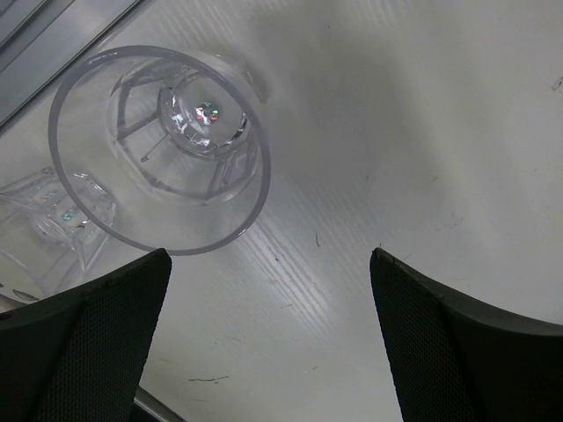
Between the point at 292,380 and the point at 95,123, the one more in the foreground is the point at 95,123.
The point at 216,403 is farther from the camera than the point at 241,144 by 14 cm.
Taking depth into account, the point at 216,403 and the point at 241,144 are 28 cm apart.
